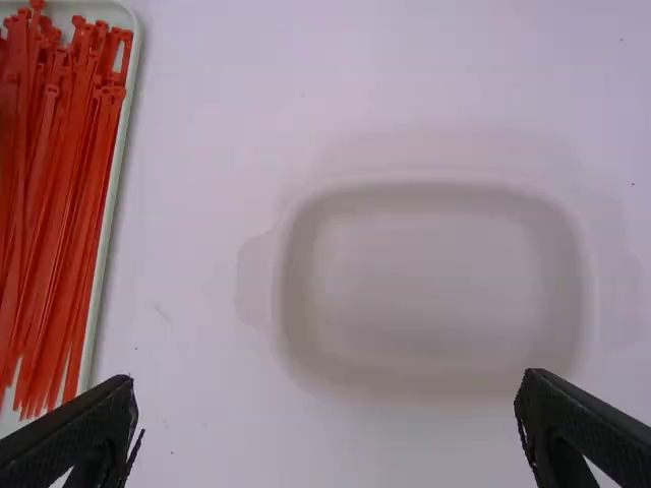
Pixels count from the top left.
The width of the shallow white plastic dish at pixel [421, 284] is twenty centimetres.
